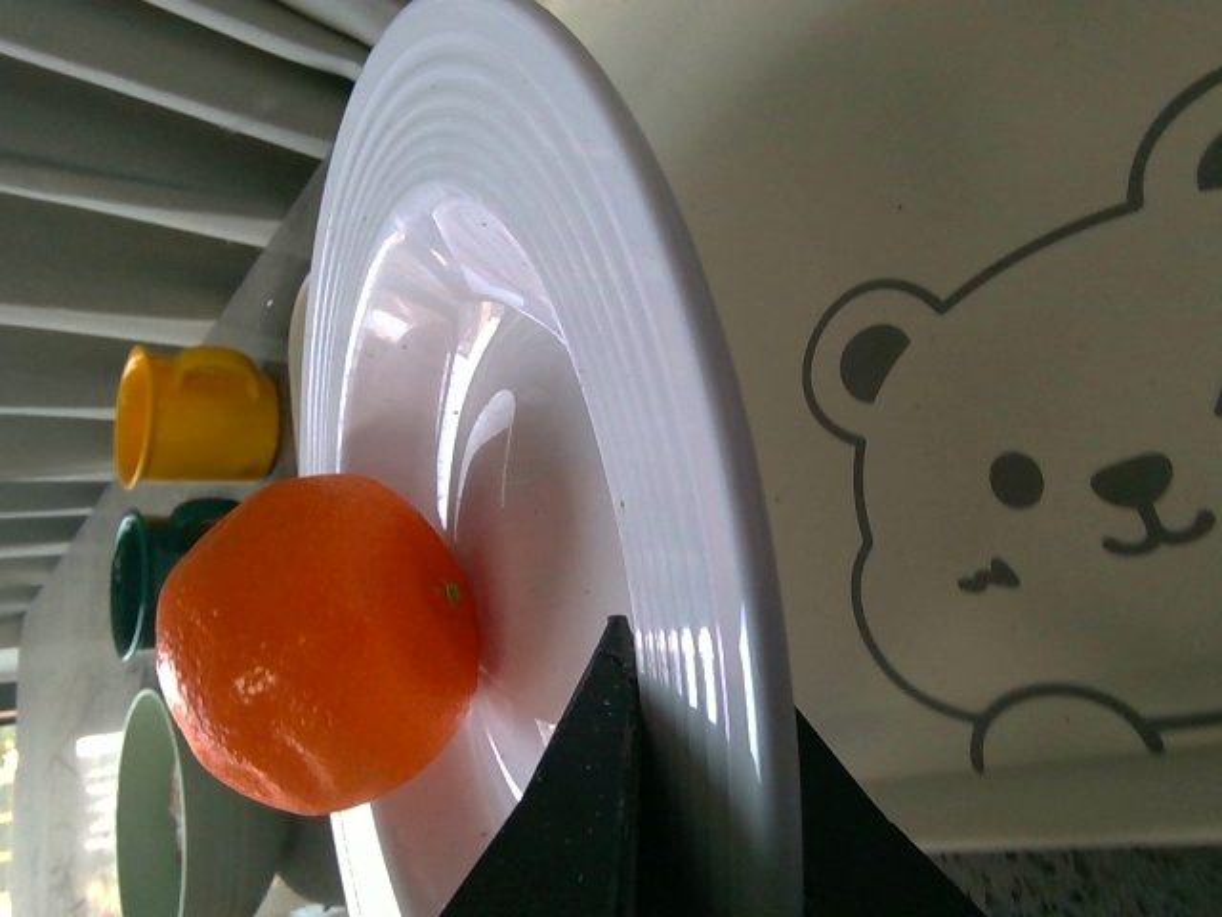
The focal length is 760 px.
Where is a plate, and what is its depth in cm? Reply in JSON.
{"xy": [520, 362], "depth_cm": 16.2}
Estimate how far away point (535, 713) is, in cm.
15.9
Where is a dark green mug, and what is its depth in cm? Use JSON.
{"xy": [149, 543], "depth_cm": 37.0}
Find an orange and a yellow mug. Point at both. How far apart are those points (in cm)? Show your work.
Orange: pixel (319, 629), depth ≈ 14.0 cm
Yellow mug: pixel (197, 411), depth ≈ 39.4 cm
Difference in the image plane ≈ 17.2 cm
Depth difference = 39.4 - 14.0 = 25.4 cm
Distance = sqrt(difference in the image plane^2 + depth difference^2) = sqrt(17.2^2 + 25.4^2) = 30.7 cm
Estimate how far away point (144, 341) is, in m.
0.54
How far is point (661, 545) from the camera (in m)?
0.07
